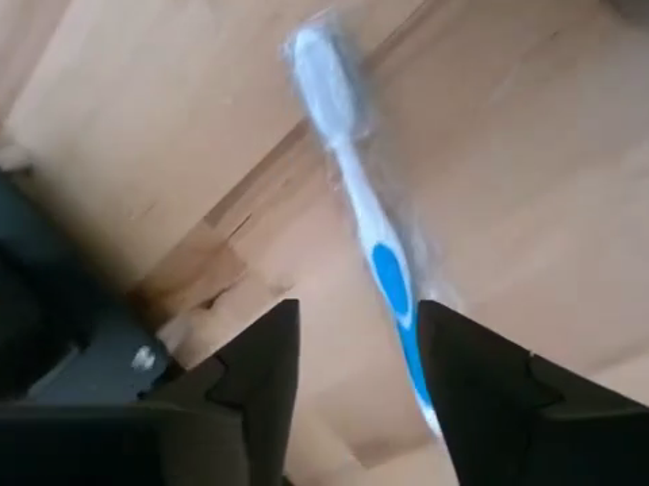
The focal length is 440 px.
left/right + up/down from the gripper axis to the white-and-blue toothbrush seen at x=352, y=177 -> Right: 0.1 cm / up: 2.5 cm.
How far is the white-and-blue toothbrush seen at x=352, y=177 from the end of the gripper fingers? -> 6.6 cm.
